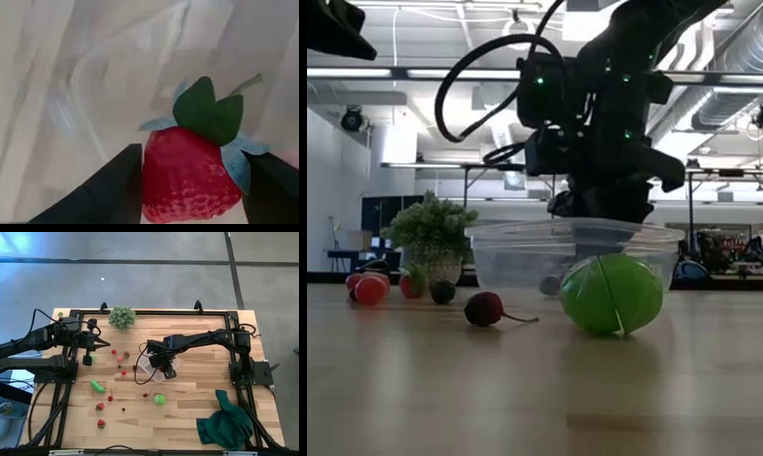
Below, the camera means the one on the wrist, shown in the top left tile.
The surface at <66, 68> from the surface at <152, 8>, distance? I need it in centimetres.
4.6 cm
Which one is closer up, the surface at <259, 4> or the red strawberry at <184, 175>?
the red strawberry at <184, 175>
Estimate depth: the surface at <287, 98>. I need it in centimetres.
13.2 cm
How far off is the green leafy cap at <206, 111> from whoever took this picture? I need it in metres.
0.102 m
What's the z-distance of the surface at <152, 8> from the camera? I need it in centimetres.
13.6 cm
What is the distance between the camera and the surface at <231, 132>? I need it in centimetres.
10.0 cm
